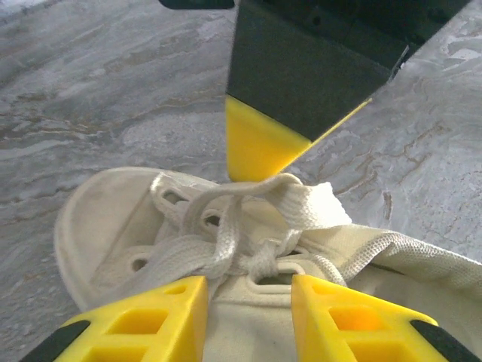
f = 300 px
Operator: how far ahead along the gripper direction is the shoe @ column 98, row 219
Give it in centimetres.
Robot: 6.0
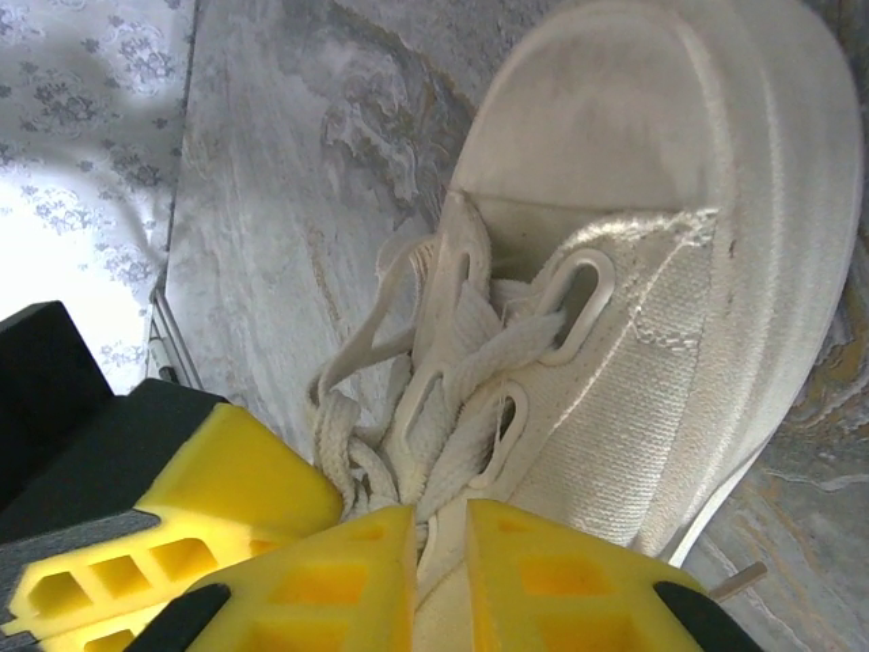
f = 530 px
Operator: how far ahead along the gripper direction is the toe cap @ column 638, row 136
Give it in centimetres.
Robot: 2.8
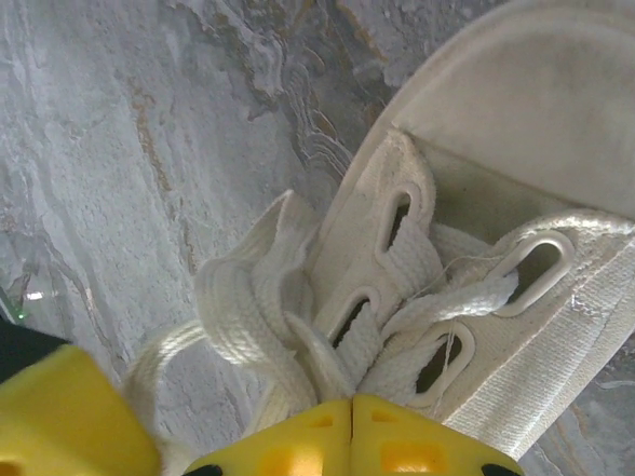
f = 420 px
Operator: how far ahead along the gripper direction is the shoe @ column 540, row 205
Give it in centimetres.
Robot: 2.4
